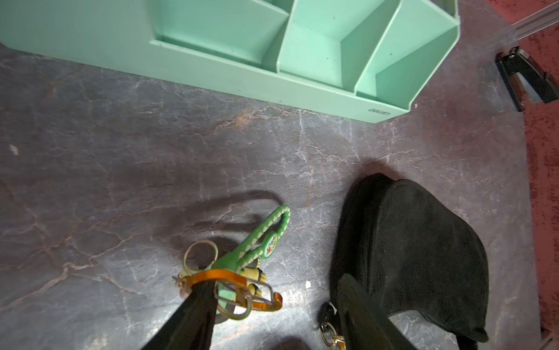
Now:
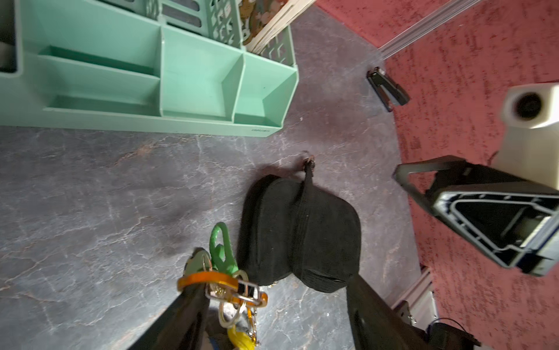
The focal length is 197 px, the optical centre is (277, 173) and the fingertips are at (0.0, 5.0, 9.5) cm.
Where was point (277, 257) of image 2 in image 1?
[389, 289]
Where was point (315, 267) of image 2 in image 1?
[430, 310]
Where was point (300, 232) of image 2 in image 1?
[415, 257]
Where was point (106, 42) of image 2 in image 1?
out of view
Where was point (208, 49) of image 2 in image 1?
out of view
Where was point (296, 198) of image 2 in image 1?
[415, 211]
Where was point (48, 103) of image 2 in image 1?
[156, 36]
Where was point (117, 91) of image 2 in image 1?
[227, 35]
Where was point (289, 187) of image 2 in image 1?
[411, 194]
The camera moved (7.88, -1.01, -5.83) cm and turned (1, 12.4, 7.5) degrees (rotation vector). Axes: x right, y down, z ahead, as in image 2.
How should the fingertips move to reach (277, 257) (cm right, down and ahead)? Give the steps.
Same point in image 1: (389, 289)
Lens distortion: small
Corrected for the turn = (389, 289) rotated by (-1, -12.4, -7.5) degrees = (351, 270)
Disparity in x = 351 - 277 = 74 px
Pixels from centre = 351 - 277 = 74 px
Depth = (focal length * move right - pixels from centre * move ahead) / disparity = (197 * 7.88 - 74 * (-5.83)) / 74 = (1552.36 - (-431.42)) / 74 = 1983.78 / 74 = 26.8 cm
Right of the camera: about 0.1 cm
Down from the camera: about 10.7 cm
From the fingertips = (right, down, depth) - fingertips = (0.1, 10.7, 26.8) - (0.0, 5.0, 9.5) = (0.1, 5.7, 17.3) cm
Between the fingers? no
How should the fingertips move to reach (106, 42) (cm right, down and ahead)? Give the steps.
Same point in image 1: out of view, so can't triangulate
Estimated depth: about 17.2 cm
Right of the camera: about -15.0 cm
Down from the camera: about -10.8 cm
From the fingertips = (right, down, depth) - fingertips = (-15.0, -10.8, 17.2) - (0.0, 5.0, 9.5) = (-15.0, -15.8, 7.7) cm
Between the fingers? no
